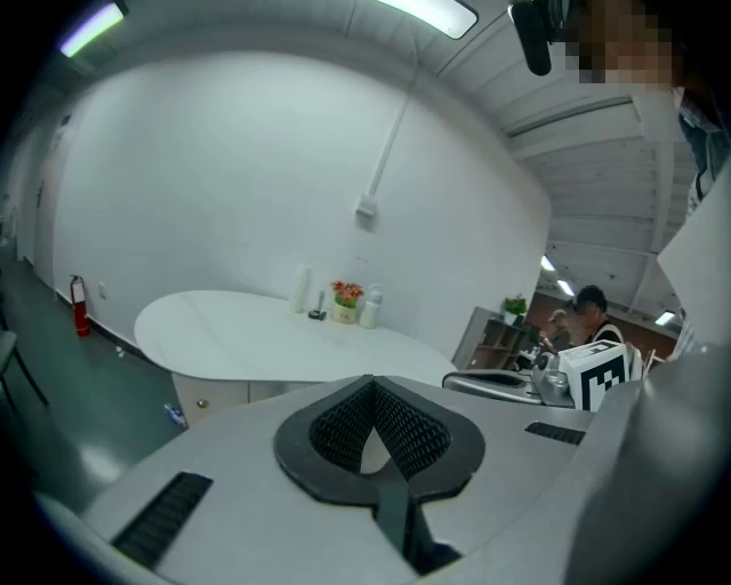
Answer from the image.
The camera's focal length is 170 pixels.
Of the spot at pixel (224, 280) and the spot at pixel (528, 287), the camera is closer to the spot at pixel (224, 280).
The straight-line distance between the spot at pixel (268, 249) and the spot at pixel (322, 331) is 470 millimeters.
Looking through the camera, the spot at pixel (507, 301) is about 1249 millimeters away.
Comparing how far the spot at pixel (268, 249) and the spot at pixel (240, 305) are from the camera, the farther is the spot at pixel (268, 249).
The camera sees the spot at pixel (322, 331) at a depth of 650 millimeters.
